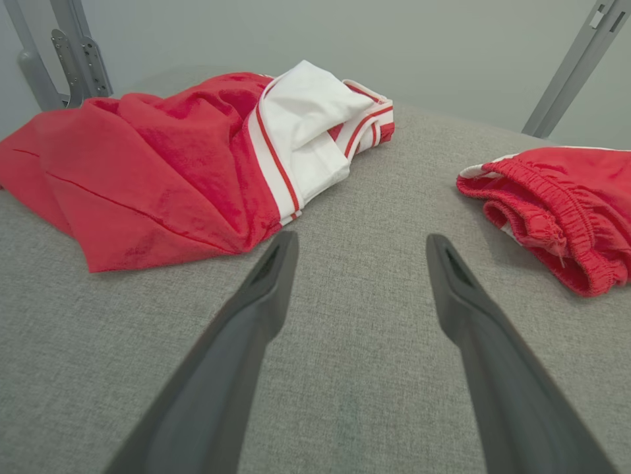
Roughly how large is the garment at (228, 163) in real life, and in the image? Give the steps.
True size ≈ 25.7 cm
Edge pixels: (21, 201), (391, 135)
Size in pixels = √((391 − 21)² + (201 − 135)²) = 376 px
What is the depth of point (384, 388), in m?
0.15
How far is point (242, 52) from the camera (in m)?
0.55
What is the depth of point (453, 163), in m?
0.29
